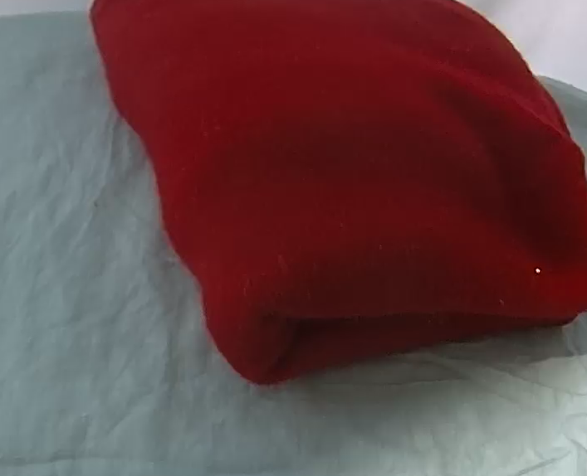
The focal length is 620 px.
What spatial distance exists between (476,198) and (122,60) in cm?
20.7

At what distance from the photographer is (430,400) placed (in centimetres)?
29.3

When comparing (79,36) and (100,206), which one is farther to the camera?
(79,36)

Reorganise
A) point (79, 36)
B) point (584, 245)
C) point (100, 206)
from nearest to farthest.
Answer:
point (584, 245) → point (100, 206) → point (79, 36)

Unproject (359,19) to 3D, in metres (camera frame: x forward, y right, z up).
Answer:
(0.350, 0.042, 0.129)

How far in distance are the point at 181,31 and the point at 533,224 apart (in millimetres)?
206

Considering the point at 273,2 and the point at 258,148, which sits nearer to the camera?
the point at 258,148

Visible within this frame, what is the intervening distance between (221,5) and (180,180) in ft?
0.448

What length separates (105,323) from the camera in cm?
28.5

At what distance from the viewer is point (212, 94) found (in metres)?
0.282

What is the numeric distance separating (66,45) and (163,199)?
24.4 cm

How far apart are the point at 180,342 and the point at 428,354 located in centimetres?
12.6

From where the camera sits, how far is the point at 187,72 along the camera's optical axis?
29.8cm

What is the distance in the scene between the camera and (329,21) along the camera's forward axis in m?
0.342

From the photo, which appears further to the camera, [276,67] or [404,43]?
[404,43]

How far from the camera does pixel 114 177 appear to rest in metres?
0.355

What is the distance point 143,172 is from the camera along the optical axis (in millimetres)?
362

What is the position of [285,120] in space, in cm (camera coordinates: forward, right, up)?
(26.6, -0.2, 5.1)

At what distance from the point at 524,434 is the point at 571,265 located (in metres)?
0.087

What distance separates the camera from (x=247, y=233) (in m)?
0.242

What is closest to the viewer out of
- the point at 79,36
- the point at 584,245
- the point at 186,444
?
the point at 186,444

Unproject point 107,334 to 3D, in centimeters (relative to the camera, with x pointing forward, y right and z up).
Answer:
(28.1, -8.7, -4.5)

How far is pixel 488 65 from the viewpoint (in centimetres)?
34.8
